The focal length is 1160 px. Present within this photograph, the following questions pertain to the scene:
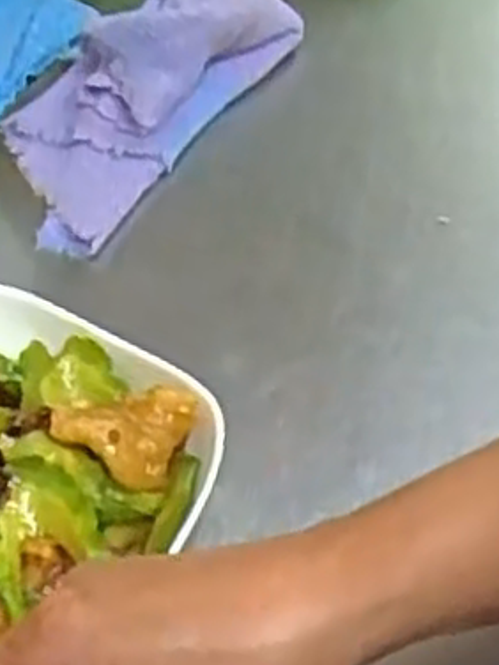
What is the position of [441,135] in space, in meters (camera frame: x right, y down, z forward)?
(0.099, -0.102, 0.590)

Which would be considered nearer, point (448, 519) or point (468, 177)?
point (448, 519)

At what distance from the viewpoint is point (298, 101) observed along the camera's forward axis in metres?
0.608

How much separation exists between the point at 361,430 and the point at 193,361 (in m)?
0.081

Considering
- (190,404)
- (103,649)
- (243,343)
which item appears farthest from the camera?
(243,343)

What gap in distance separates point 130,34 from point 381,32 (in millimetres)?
151

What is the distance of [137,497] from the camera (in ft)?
1.458

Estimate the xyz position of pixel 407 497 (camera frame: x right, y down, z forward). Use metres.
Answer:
(0.046, 0.048, 0.343)

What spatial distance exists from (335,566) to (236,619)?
0.031 m

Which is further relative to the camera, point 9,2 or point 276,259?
point 9,2

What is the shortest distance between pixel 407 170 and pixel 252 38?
110 millimetres

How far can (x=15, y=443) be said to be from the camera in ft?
1.452

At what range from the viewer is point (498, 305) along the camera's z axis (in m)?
0.525

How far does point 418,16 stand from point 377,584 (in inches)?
16.31

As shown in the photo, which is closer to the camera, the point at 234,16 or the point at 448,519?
the point at 448,519

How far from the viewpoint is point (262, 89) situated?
611 millimetres

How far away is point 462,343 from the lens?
515 mm

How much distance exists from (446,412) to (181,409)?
119 mm

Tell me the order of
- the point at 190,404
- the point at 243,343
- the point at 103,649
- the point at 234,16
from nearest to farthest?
the point at 103,649, the point at 190,404, the point at 243,343, the point at 234,16

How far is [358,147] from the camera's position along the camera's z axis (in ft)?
1.934

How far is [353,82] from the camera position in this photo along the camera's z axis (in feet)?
2.032

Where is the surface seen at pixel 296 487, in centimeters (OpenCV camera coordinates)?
(2.0, 6.3, 48.6)

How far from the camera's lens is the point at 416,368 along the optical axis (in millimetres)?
509
